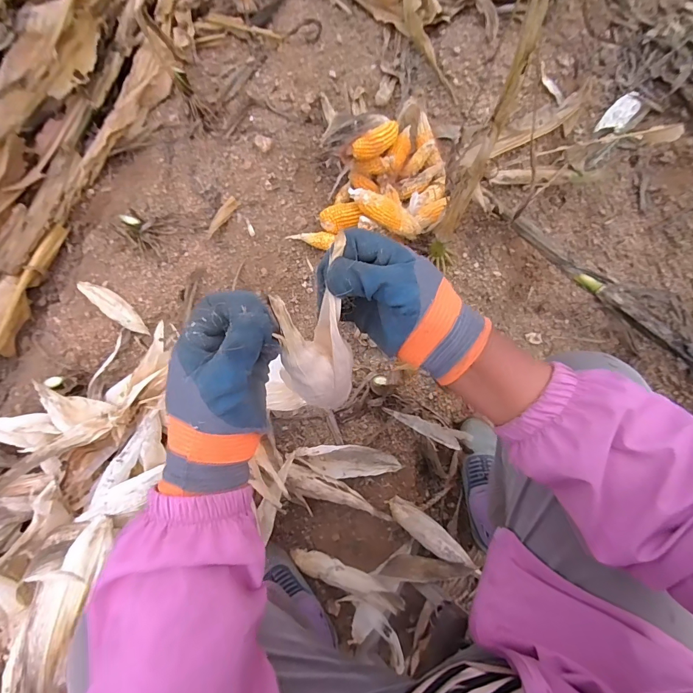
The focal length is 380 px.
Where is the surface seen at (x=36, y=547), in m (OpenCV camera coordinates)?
(-0.425, 0.275, 0.514)

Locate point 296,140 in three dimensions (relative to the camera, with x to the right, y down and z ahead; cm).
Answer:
(-11.2, -46.2, 84.5)

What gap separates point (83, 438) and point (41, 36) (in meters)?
0.788

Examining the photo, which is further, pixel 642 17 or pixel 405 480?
pixel 642 17

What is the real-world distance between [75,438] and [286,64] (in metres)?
0.896

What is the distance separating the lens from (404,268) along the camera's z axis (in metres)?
0.281

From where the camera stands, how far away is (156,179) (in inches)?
31.89

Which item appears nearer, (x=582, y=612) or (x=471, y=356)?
(x=471, y=356)

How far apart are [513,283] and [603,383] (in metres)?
0.574

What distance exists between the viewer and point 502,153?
79.6cm

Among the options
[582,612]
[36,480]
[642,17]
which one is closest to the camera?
[582,612]

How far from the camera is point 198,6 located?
3.138ft

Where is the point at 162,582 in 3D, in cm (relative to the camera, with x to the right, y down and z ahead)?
(-11.4, 14.7, 23.4)

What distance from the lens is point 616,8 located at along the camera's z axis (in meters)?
0.960

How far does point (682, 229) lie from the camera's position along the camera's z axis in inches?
31.47

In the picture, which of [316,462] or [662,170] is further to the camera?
[662,170]

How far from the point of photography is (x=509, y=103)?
0.508 m

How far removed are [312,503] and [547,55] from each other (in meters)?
1.121

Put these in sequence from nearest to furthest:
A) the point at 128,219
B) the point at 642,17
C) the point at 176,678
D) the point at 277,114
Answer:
the point at 176,678, the point at 128,219, the point at 277,114, the point at 642,17

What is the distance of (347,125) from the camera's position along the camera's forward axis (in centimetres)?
77.0

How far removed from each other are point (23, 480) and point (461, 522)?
0.748 metres

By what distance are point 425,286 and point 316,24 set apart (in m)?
0.950

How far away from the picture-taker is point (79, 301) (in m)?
0.758
